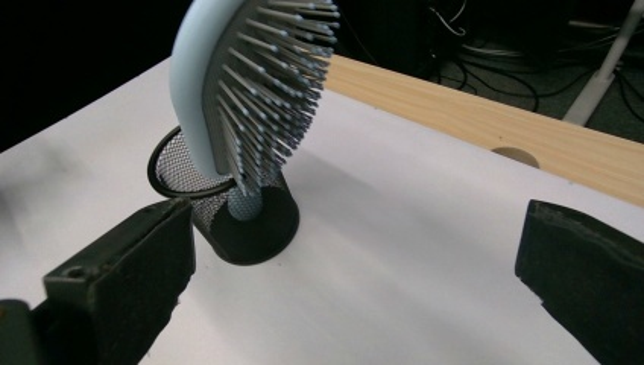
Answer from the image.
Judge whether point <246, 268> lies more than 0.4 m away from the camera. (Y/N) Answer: N.
